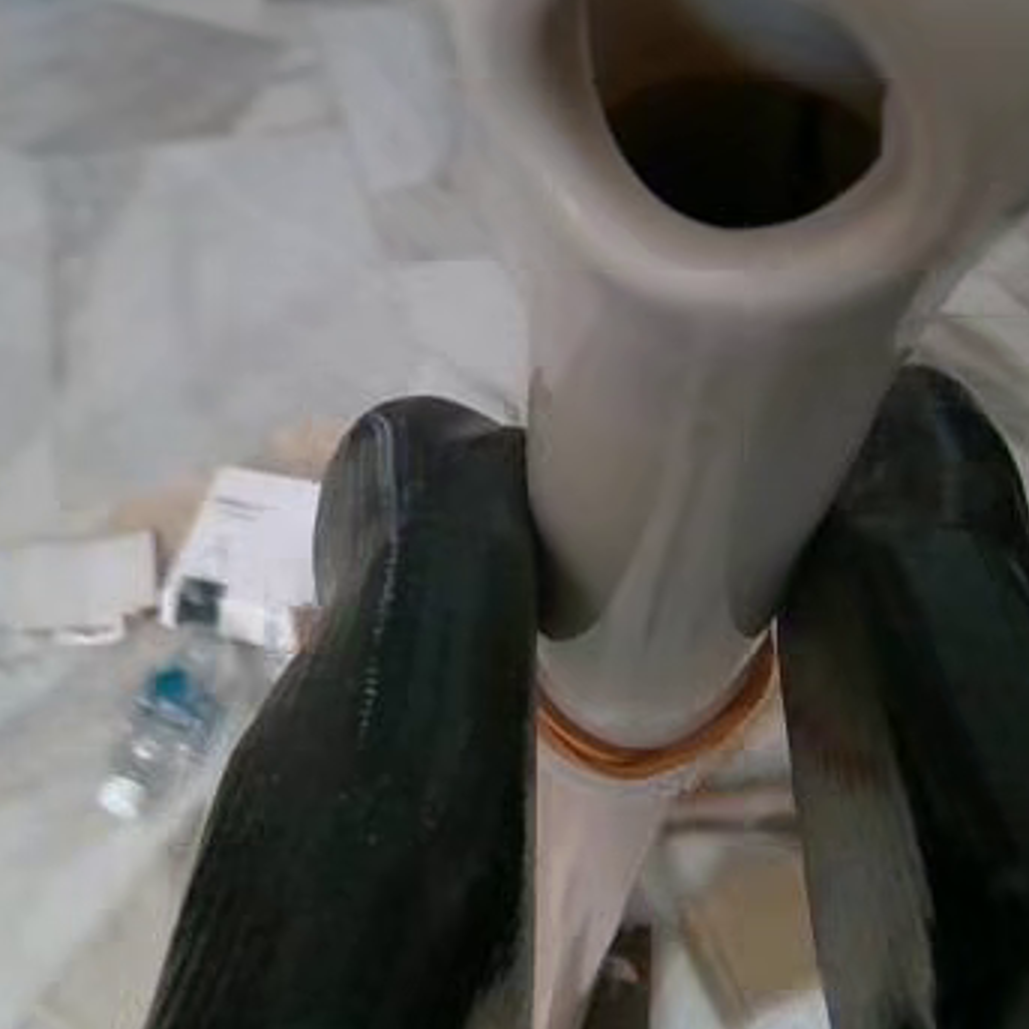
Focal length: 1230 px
For the small bottle at [175, 712], is its width over 9.4 cm? (yes/no)
=> No
Length of the small bottle at [175, 712] (longest side)?
=> I make the small bottle at [175, 712] about 12.3 cm.
What's the z-distance of the small bottle at [175, 712] from the camera?
=> 81.8 cm, roughly.
